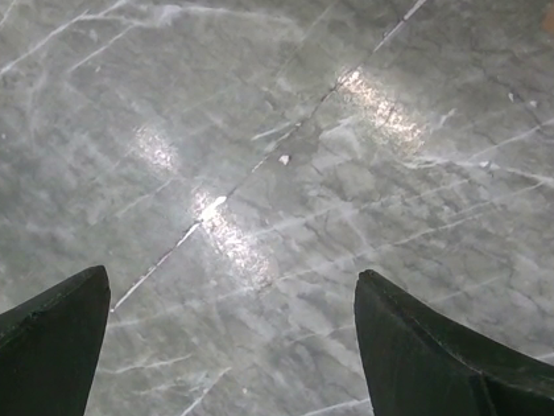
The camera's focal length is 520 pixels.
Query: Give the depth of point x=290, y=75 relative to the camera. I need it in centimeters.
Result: 29.9 centimeters.
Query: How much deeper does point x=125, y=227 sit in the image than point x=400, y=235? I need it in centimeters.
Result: 4.8 centimeters.
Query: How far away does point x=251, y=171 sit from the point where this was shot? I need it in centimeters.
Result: 30.4 centimeters.
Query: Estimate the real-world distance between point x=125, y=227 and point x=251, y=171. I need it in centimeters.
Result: 9.1 centimeters.
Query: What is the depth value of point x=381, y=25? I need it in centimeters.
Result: 28.5 centimeters.
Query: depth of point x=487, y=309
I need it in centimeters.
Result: 26.6 centimeters.
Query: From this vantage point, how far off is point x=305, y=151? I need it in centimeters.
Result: 29.5 centimeters.
